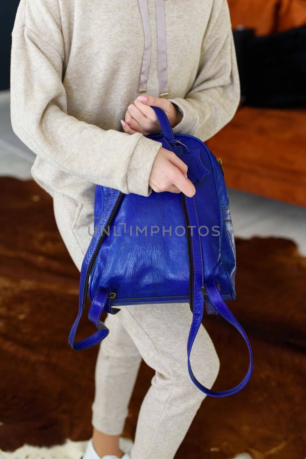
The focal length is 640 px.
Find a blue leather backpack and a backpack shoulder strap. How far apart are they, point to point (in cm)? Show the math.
Blue leather backpack: pixel (165, 249), depth ≈ 116.5 cm
Backpack shoulder strap: pixel (201, 302), depth ≈ 115.3 cm
Difference across the image ≈ 11.4 cm
Depth difference = 116.5 - 115.3 = 1.2 cm
Distance = √(difference across the image² + depth difference²) = √(11.4² + 1.2²) = 11.5 cm
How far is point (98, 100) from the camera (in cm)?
125.2
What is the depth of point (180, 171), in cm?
111.7
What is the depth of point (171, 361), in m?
1.261
